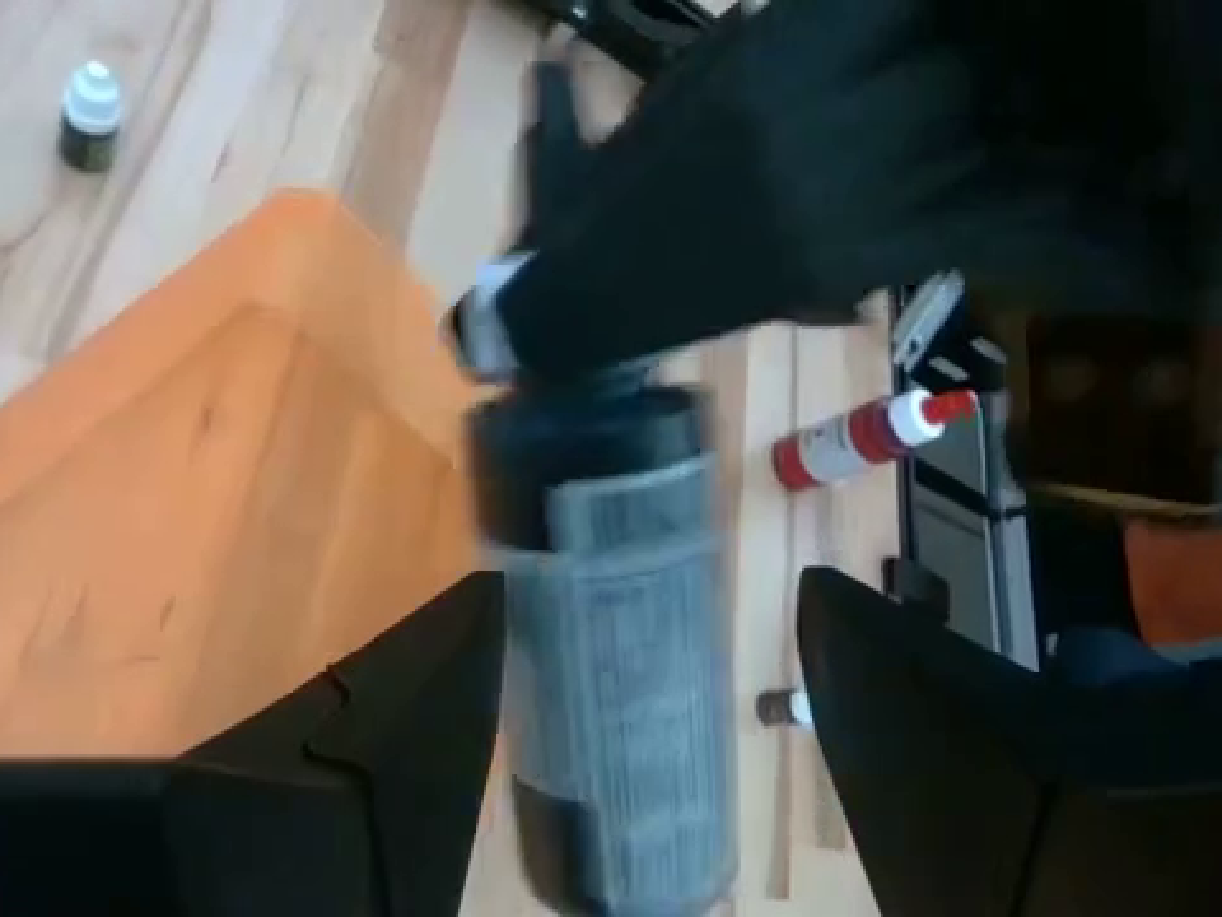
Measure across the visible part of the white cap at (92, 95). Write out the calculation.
True span ≈ 2.4 cm
Opposite edges: (92, 62), (92, 133)
Span in the image = 133 − 62 = 71 px
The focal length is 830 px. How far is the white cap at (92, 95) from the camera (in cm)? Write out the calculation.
Depth = focal length × true span ÷ span in the image = 830 × 2.4 ÷ 71 = 28.1 cm
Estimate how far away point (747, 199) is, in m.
0.096
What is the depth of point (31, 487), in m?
0.282
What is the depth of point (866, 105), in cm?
9.6
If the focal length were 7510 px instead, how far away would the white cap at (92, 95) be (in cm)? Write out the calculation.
Depth = focal length × true span ÷ span in the image = 7510 × 2.4 ÷ 71 = 253.9 cm
